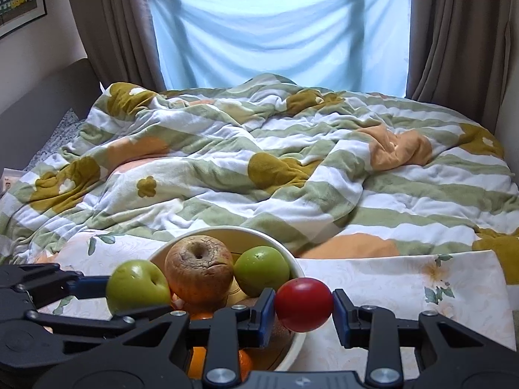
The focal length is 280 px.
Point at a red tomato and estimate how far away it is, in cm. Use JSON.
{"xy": [302, 300], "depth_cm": 12.7}
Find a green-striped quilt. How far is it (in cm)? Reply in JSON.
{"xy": [344, 174], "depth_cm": 62.7}
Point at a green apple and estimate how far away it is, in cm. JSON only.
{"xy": [137, 283], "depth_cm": 17.0}
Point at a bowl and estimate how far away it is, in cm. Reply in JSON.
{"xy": [238, 239], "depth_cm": 30.3}
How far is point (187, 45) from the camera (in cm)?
115.9
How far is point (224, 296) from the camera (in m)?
0.255
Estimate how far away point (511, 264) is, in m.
0.385
